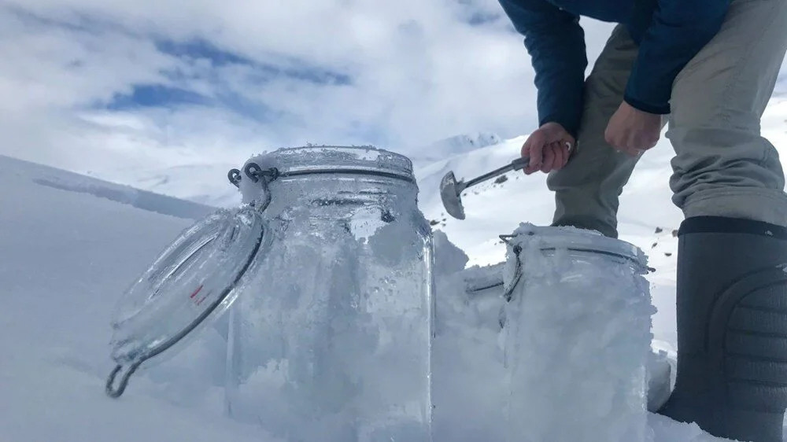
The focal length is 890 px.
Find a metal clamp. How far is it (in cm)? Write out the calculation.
Position in the image: (516, 270)
Endpoints: (510, 301), (513, 235)
Size in pixels = sqrt((513 - 510)^2 + (301 - 235)^2) = 66 px
Physical size ≈ 5.2 cm
Depth = focal length * physical size / size in pixels = 890 * 5.2 / 66 = 70.1 cm
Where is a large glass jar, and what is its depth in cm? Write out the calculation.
Position in the image: (335, 300)
Endpoints: (333, 440), (338, 147)
Size in pixels = sqrt((338 - 333)^2 + (440 - 147)^2) = 293 px
Physical size ≈ 20.1 cm
Depth = focal length * physical size / size in pixels = 890 * 20.1 / 293 = 61.1 cm
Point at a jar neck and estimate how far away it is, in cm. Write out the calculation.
Position in the image: (341, 193)
Endpoints: (269, 191), (417, 193)
Size in pixels = sqrt((417 - 269)^2 + (193 - 191)^2) = 148 px
Physical size ≈ 10.5 cm
Depth = focal length * physical size / size in pixels = 890 * 10.5 / 148 = 63.1 cm
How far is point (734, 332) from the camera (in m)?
0.72
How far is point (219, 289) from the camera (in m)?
0.53
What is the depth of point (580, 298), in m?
0.65
